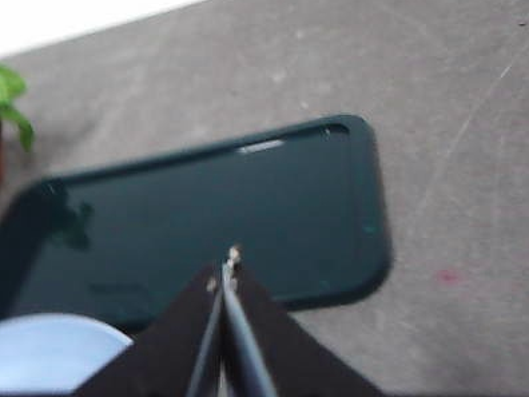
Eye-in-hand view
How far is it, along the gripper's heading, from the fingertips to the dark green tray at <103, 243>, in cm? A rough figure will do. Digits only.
23
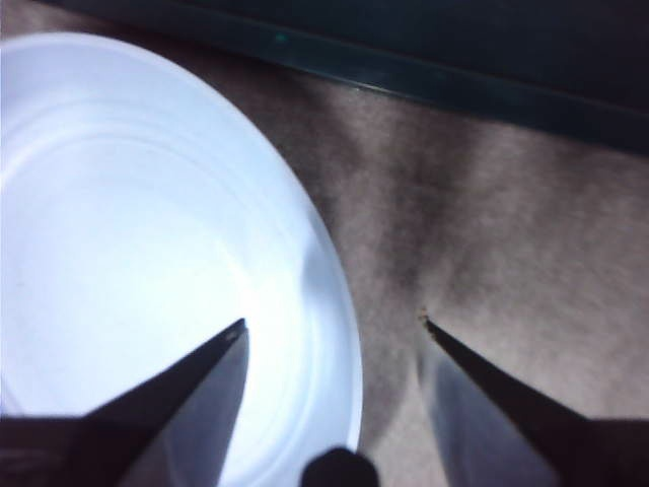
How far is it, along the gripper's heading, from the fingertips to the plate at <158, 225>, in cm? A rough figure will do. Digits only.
5
